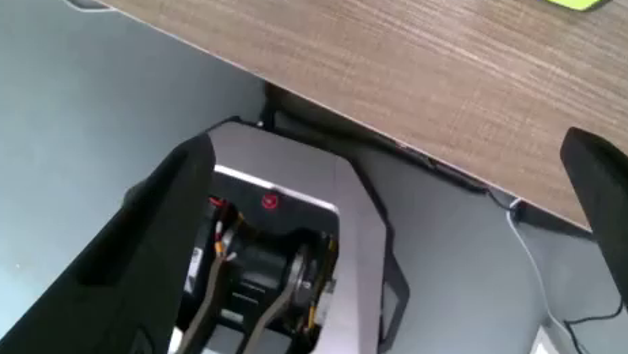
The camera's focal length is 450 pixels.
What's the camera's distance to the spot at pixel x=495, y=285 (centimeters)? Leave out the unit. 95.9
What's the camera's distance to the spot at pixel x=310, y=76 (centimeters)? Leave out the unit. 28.3
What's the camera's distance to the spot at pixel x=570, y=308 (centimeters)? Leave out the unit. 92.7
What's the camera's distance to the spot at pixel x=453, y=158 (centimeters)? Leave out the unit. 26.7
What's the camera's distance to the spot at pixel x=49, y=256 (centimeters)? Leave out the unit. 120.6
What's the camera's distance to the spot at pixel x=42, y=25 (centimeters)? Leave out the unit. 115.8
